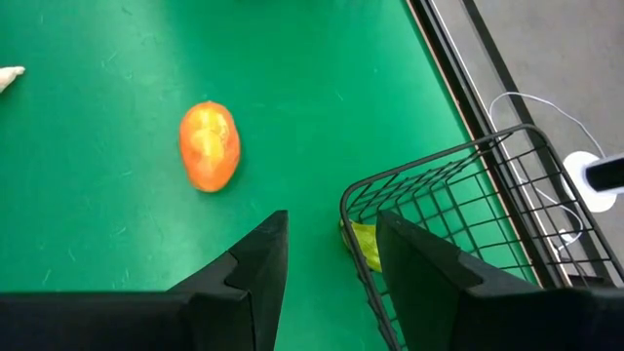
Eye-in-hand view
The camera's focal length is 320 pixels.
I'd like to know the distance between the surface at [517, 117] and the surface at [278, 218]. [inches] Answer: Roughly 68.8 inches.
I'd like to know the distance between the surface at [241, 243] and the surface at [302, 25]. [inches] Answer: Roughly 16.6 inches.
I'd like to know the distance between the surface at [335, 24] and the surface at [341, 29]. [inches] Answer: Roughly 0.4 inches.
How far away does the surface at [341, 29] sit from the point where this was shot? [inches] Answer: Roughly 17.7 inches.
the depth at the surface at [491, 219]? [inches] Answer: Roughly 15.8 inches.
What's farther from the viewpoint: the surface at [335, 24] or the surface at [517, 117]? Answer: The surface at [517, 117].
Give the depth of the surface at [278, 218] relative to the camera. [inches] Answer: Roughly 3.9 inches.
